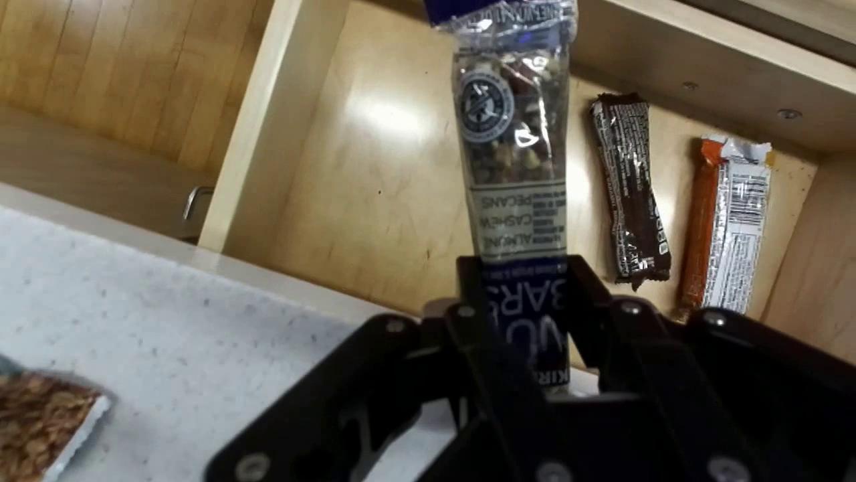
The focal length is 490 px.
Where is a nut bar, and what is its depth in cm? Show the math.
Position in the image: (619, 111)
Opposite edges: (618, 95), (645, 280)
Apparent size = √((645 − 618)² + (280 − 95)²) = 187 px
Physical size ≈ 12.1 cm
Distance from the camera = focal length × physical size ÷ apparent size = 490 × 12.1 ÷ 187 = 31.7 cm
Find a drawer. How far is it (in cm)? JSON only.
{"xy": [337, 211], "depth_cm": 33.2}
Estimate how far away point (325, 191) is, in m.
0.331
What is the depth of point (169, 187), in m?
0.577
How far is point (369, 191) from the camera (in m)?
0.332
